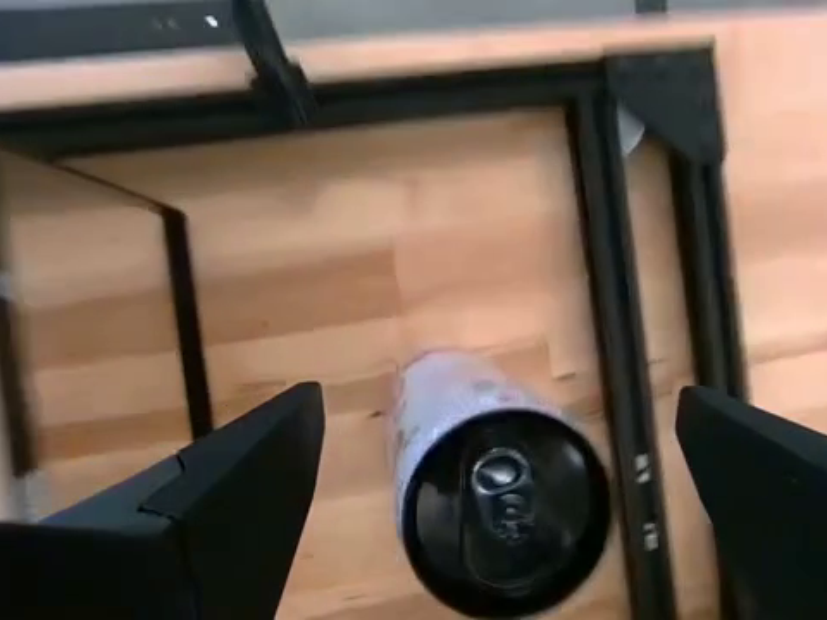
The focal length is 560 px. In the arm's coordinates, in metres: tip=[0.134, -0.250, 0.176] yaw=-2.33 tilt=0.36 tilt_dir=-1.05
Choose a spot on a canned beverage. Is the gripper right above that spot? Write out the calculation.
Canned beverage: pixel (498, 471)
Where the gripper would land: (444, 339)
Gap right in the image ≈ 0.002 m
Gap up in the image ≈ -0.023 m
Image right, in the arm's axes = (cos(yaw), sin(yaw)) = (cos(-2.33), sin(-2.33)) = (-0.688, -0.725)
Image up, in the arm's axes = (-sin(yaw), cos(yaw)) = (0.725, -0.688)
Move = gap right × image right + gap up × image up = 0.002 × (-0.688, -0.725) + (-0.023) × (0.725, -0.688) = (-0.018, 0.014) m
New position = tip + move = (0.134, -0.250) + (-0.018, 0.014) = (0.116, -0.236) m
Length of the move = √((-0.018)² + 0.014²) = 0.023 m
Lined up (within 0.02 m)? 0.023 ≥ 0.02, so no
